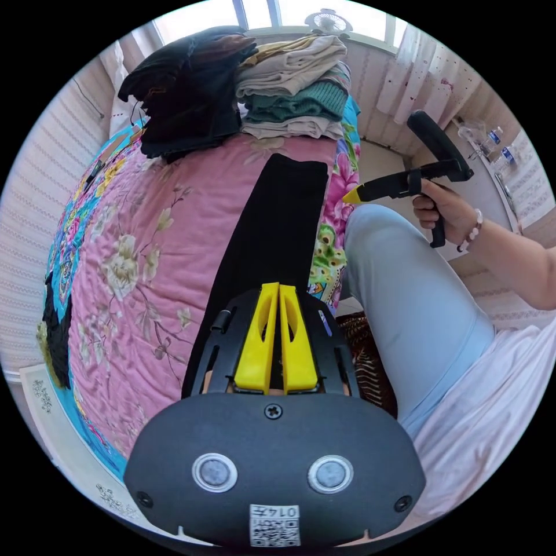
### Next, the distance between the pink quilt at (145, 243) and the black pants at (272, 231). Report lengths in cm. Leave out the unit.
34

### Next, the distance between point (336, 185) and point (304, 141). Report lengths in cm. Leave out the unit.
17

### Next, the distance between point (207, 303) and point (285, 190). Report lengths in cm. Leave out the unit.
28

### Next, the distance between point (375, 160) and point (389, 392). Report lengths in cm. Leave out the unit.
169

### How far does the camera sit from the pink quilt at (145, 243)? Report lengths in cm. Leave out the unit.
33

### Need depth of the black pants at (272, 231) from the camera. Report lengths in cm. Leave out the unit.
29

